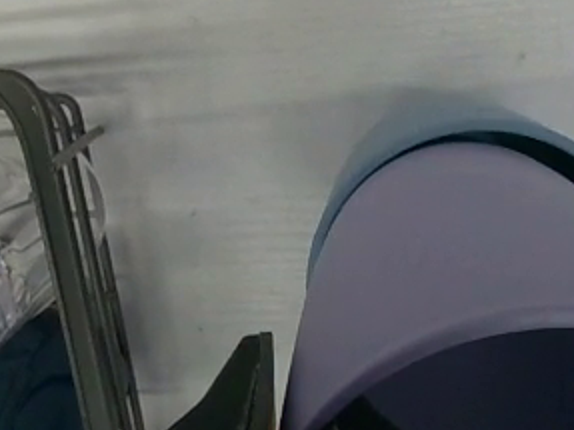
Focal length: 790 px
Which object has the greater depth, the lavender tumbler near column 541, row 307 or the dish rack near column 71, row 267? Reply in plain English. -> Looking at the lavender tumbler near column 541, row 307 and the dish rack near column 71, row 267, the one further back is the dish rack.
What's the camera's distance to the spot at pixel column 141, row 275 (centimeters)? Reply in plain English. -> The distance from the camera to the spot at pixel column 141, row 275 is 29.6 centimeters.
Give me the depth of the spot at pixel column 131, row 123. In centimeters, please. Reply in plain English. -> In this image, the depth of the spot at pixel column 131, row 123 is roughly 27.8 centimeters.
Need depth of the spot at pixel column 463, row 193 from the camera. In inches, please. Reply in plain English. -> From where the picture was taken, the spot at pixel column 463, row 193 is about 6.4 inches away.
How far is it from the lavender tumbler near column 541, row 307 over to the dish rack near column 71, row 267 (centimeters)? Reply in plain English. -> From the lavender tumbler near column 541, row 307 to the dish rack near column 71, row 267 it is 11.1 centimeters.
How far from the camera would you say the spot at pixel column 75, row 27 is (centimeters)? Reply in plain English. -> Looking through the camera, the spot at pixel column 75, row 27 is about 26.8 centimeters away.
